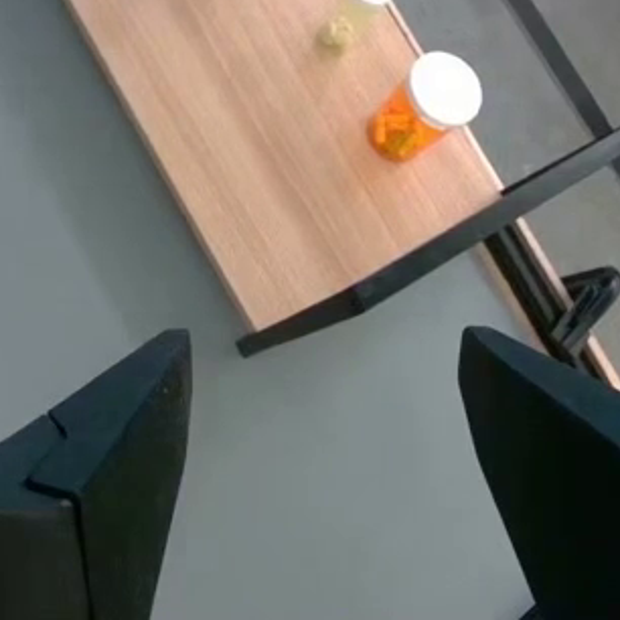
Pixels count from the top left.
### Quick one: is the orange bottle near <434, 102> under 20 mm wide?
No.

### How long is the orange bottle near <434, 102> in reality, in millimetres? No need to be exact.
71 mm.

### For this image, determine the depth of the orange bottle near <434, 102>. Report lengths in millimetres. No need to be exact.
362 mm.

